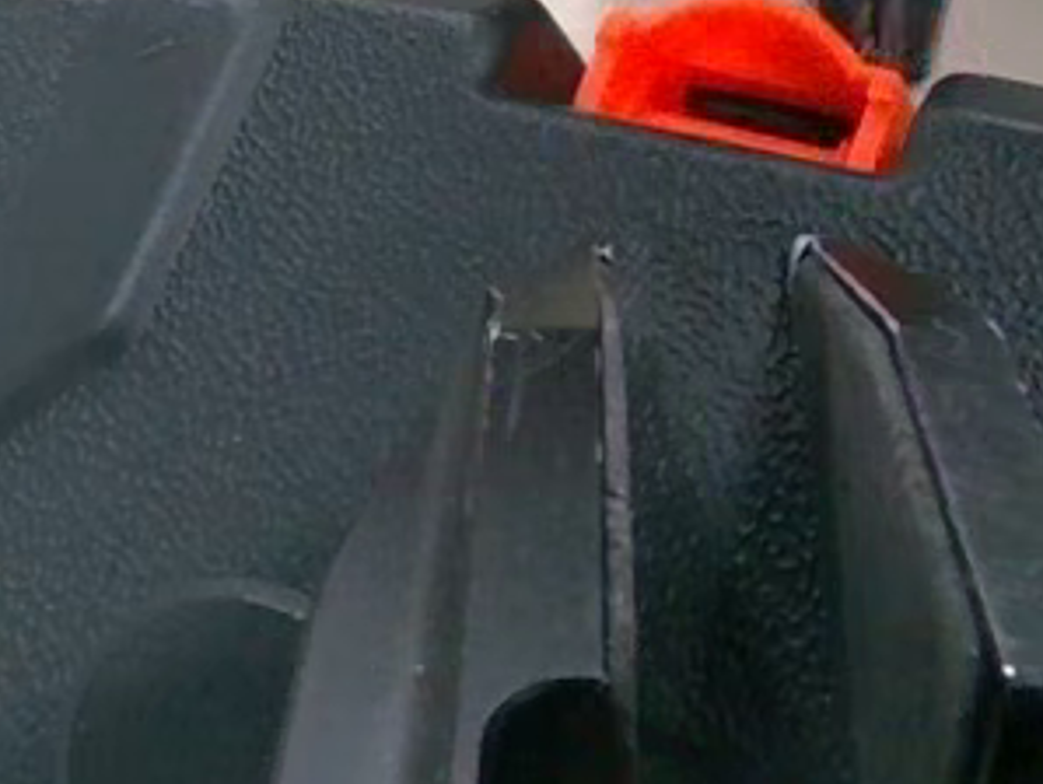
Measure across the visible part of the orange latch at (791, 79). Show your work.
Physical size ≈ 2.9 cm
Edges: (596, 40), (911, 103)
Size in the image = √((911 - 596)² + (103 - 40)²) = 321 px
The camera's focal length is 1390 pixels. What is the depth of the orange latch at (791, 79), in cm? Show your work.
Depth = focal length × physical size / size in the image = 1390 × 2.9 / 321 = 12.6 cm
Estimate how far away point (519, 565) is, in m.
0.06
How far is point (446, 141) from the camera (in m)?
0.12
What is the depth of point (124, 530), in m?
0.11
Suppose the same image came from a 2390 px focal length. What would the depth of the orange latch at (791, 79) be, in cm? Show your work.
Depth = focal length × physical size / size in the image = 2390 × 2.9 / 321 = 21.6 cm
